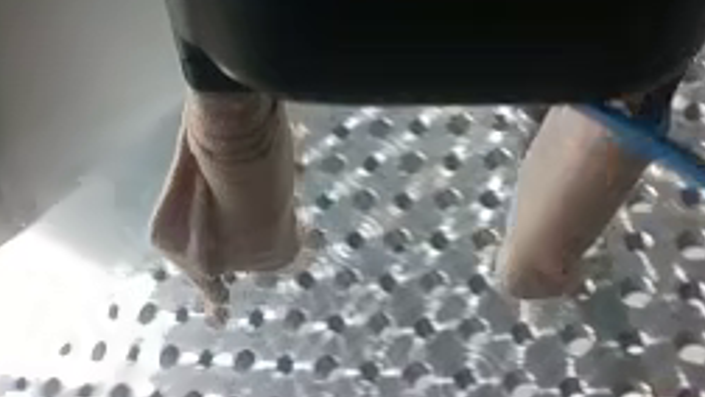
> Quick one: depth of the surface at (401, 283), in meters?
I'd say 0.253 m.
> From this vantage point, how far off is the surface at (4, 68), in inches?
Somewhere near 63.7 in.
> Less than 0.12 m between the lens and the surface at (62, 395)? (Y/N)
N
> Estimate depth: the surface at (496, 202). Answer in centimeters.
That's 25.6 cm.
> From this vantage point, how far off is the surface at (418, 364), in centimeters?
23.7 cm or so.
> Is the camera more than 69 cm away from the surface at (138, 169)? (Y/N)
N
